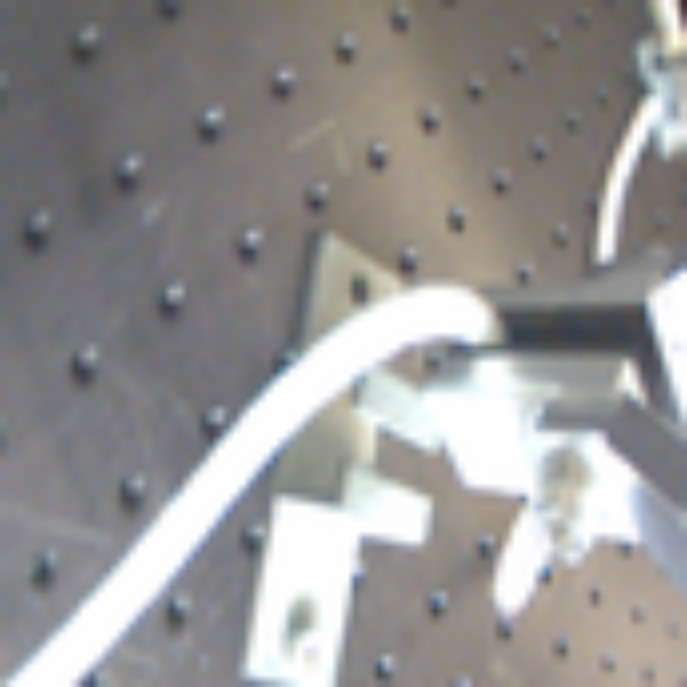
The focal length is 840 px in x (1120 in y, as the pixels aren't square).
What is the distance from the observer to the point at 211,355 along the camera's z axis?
8.06 inches

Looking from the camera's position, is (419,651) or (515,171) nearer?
(419,651)

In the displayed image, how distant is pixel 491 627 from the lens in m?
0.270

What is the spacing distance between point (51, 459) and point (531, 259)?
0.177 metres

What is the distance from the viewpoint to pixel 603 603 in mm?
316

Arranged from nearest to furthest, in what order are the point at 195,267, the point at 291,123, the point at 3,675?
the point at 3,675
the point at 195,267
the point at 291,123

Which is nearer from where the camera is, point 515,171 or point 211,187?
point 211,187

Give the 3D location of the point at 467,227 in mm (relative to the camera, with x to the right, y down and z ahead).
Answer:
(40, -28, 267)

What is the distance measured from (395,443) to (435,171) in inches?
2.56

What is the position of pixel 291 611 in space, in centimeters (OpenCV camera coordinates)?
(-1.3, 5.2, 21.4)

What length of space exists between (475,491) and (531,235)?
7.2cm

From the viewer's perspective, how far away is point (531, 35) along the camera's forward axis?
295mm

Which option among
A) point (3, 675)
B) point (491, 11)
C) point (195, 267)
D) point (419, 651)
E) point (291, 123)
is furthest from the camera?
point (491, 11)

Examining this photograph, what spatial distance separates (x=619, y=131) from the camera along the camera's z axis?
13.11 inches

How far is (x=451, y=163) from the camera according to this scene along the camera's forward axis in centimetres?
26.4

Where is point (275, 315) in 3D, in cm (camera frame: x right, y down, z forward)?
(-1.8, -0.5, 21.7)

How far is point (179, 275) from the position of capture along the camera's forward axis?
7.85 inches

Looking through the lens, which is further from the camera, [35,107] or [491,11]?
[491,11]

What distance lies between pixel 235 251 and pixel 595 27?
0.625 ft

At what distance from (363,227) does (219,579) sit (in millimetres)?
85

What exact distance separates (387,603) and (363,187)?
0.297 feet

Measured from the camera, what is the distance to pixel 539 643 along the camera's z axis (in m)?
0.288

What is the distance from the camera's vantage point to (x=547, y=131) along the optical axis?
0.299 metres
